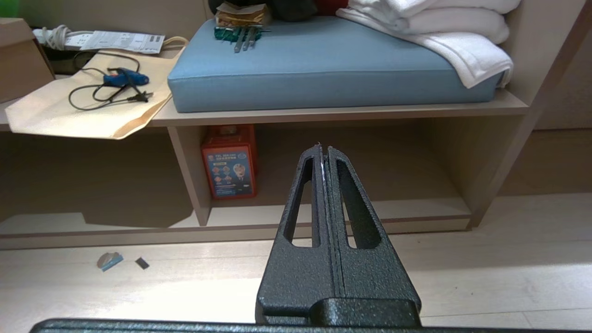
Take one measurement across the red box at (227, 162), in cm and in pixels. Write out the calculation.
Actual span ≈ 13.8 cm
Edges: (204, 163), (255, 161)
Span in pixels = √((255 − 204)² + (163 − 161)²) = 51 px
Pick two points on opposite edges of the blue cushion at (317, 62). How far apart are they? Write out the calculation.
Actual span ≈ 55.8 cm
Edges: (174, 67), (443, 58)
Span in pixels = √((443 − 174)² + (67 − 58)²) = 269 px
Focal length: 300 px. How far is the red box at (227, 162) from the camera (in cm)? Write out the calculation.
Distance = focal length × actual span ÷ span in pixels = 300 × 13.8 ÷ 51 = 81.2 cm
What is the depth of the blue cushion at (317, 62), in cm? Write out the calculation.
Distance = focal length × actual span ÷ span in pixels = 300 × 55.8 ÷ 269 = 62.2 cm
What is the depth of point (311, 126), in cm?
119.4
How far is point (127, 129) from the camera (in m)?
0.586
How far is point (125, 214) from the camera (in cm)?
86.5
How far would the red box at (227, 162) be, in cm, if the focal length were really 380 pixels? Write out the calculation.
Distance = focal length × actual span ÷ span in pixels = 380 × 13.8 ÷ 51 = 102.8 cm
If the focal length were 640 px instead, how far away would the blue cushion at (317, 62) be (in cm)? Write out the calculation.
Distance = focal length × actual span ÷ span in pixels = 640 × 55.8 ÷ 269 = 132.8 cm
